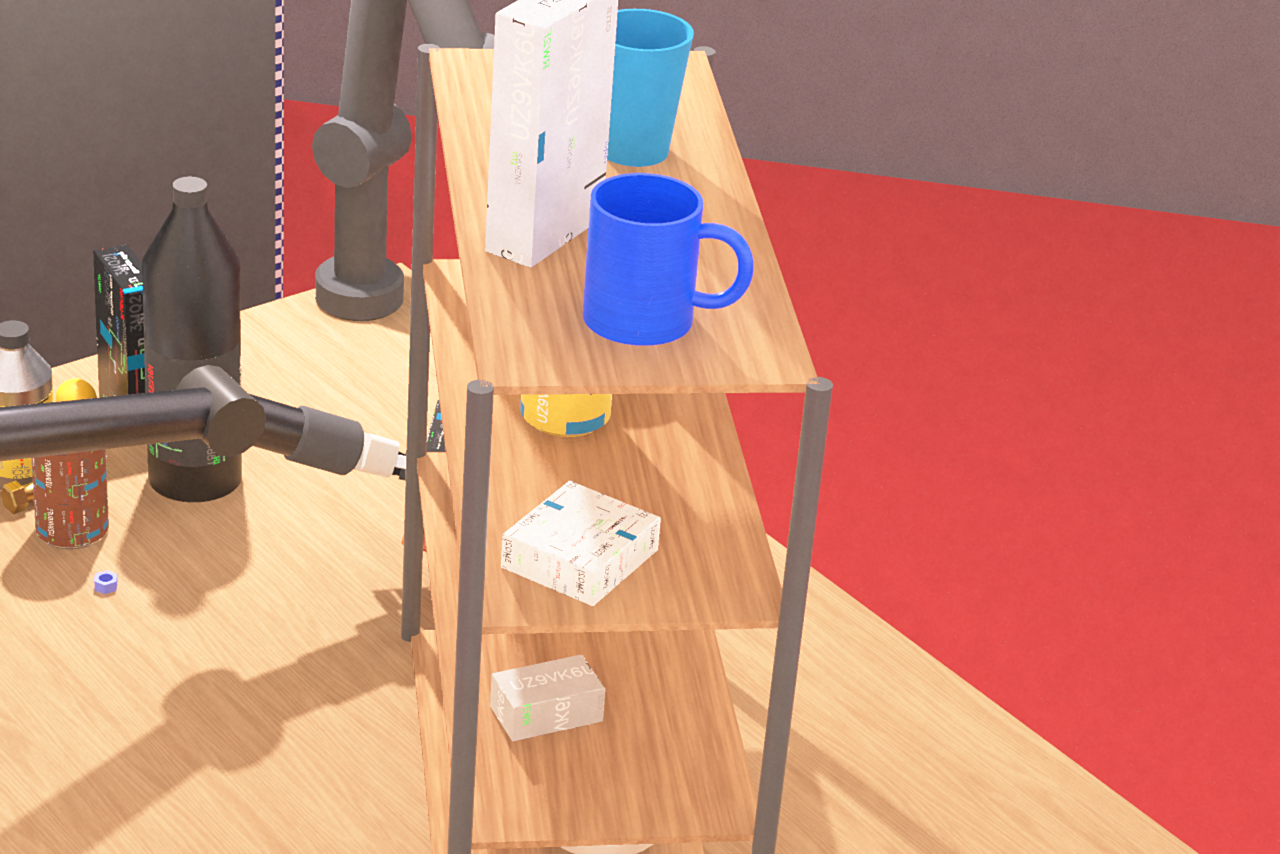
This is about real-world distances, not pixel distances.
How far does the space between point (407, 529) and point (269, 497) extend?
28.1 cm

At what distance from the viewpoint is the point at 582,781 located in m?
2.013

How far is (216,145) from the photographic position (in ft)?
10.346

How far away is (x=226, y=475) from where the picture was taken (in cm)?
262.1

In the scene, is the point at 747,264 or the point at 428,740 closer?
the point at 747,264

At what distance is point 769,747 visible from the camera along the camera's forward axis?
1.929 metres

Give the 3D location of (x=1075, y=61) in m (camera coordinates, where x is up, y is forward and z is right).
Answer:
(0.647, 4.963, 0.771)

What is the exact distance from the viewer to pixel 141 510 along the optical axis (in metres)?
2.602

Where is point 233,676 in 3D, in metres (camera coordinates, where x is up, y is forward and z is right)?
(-0.214, 2.401, -0.348)

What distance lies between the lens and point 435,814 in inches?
88.85

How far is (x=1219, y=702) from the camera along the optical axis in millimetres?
3847

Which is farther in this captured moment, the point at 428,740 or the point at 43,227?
the point at 43,227

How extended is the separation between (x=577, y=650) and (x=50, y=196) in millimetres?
1155

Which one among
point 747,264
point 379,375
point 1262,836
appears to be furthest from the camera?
point 1262,836

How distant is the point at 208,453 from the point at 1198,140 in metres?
2.839

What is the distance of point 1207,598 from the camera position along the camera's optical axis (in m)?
4.057

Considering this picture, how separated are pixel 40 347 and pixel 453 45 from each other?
2.341ft
